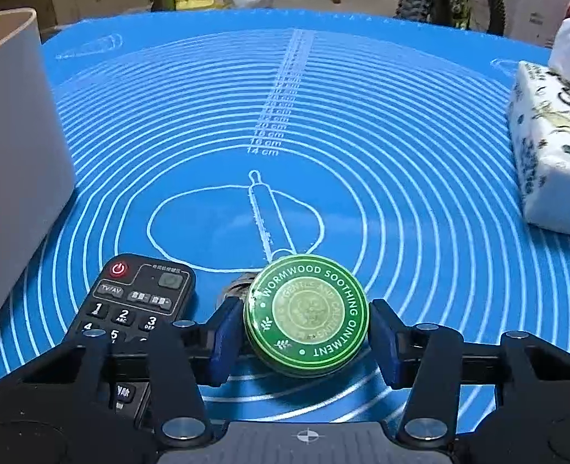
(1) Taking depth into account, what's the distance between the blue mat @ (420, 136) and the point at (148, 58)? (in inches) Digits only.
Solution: 10.6
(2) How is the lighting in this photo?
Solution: Bright and fairly even
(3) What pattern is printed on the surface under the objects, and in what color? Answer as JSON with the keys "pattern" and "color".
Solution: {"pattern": "concentric rings", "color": "white"}
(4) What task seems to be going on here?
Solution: The gripper seems to be picking up or putting down a small round tin.
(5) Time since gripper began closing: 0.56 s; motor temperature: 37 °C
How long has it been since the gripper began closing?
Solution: 0.56 s
